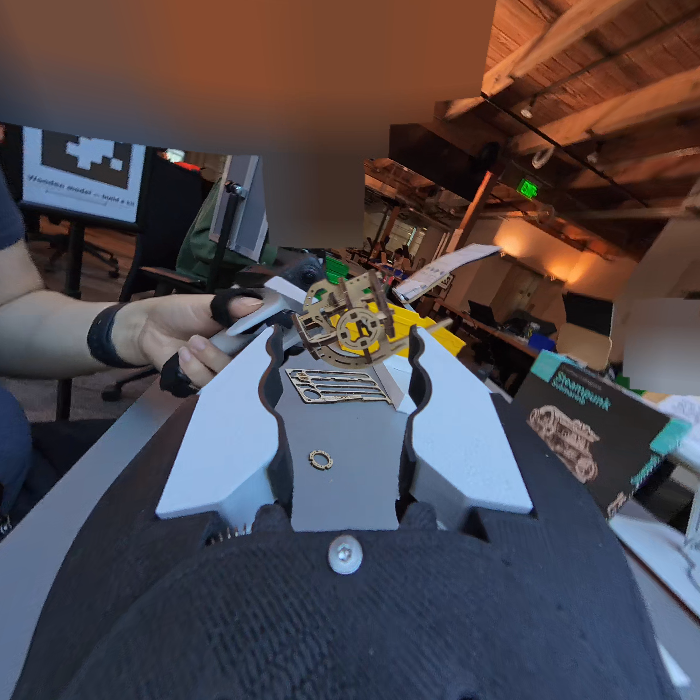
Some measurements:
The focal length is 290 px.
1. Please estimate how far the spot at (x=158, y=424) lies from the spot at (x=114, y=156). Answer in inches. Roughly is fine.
I get 28in.
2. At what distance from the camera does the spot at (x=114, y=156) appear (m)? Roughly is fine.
Close to 0.65m.
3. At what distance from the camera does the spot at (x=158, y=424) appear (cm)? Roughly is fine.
It's 28cm away.
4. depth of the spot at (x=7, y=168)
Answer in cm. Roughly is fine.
Approximately 54cm.
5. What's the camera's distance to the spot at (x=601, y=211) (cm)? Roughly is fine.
The spot at (x=601, y=211) sits about 474cm away.
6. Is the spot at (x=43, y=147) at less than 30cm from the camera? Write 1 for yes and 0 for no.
0
